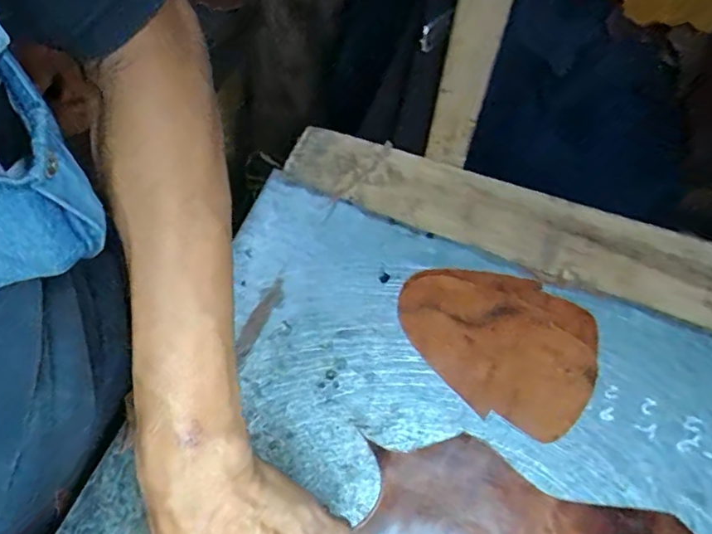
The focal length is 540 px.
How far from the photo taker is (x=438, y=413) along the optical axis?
41.3 centimetres

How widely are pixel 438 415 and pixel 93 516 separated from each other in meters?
0.25

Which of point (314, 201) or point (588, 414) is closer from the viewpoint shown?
point (588, 414)

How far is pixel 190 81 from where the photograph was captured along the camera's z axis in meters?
0.28

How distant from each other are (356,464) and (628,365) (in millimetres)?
223

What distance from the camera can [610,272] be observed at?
0.47 m

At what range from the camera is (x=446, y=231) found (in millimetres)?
496

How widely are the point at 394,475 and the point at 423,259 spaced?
0.18m

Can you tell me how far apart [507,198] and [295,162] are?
0.20 meters

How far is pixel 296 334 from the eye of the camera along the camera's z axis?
0.44 meters

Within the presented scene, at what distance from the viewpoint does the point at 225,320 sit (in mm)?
284

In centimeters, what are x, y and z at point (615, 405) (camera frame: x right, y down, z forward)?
(19.3, 10.4, 42.0)

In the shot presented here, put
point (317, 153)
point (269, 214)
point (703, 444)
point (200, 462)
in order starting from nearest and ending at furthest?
point (200, 462) → point (703, 444) → point (269, 214) → point (317, 153)

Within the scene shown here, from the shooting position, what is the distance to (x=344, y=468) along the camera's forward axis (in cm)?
39.1

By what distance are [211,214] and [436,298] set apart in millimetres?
230

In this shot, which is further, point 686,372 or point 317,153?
point 317,153

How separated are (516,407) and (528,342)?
0.05 metres

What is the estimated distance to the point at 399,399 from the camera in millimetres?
416

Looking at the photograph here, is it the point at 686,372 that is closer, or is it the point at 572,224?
the point at 686,372

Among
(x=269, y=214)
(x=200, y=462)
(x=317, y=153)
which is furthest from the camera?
(x=317, y=153)

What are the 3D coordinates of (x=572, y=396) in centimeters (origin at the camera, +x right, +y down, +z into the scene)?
(16.2, 9.7, 42.1)

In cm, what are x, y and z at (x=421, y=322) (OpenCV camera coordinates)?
(5.3, 4.5, 44.6)

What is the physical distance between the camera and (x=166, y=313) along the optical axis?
26.4 centimetres
